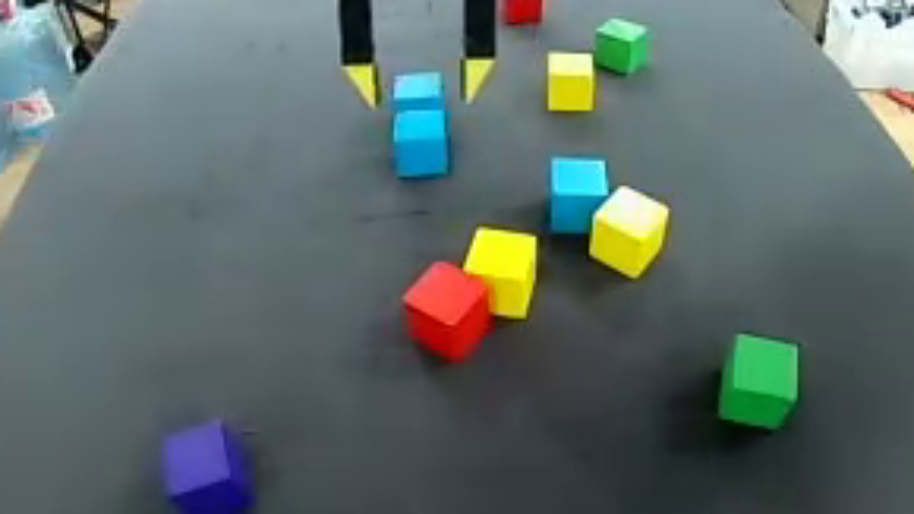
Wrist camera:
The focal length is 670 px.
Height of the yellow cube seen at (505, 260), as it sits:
29 mm.
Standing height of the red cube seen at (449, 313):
29 mm.
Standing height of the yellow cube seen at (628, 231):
30 mm.
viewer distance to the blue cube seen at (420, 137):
385 mm.
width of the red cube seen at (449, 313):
42 mm.
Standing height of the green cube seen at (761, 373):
29 mm.
